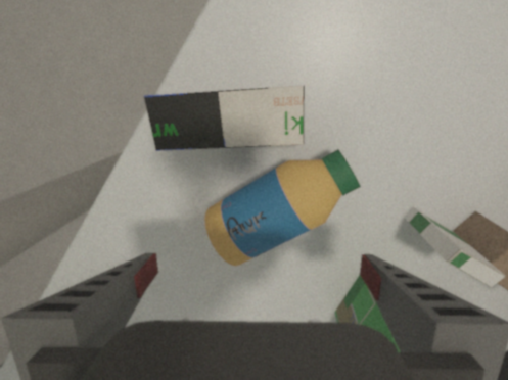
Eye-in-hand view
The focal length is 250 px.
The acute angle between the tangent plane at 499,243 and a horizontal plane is 90 degrees.
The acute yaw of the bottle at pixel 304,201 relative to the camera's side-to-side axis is 34 degrees.
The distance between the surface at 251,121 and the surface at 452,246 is 14.9 cm.
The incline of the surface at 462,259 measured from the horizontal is 1 degree.
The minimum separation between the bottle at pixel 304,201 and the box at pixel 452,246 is 6.1 cm.
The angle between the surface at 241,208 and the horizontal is 47 degrees.
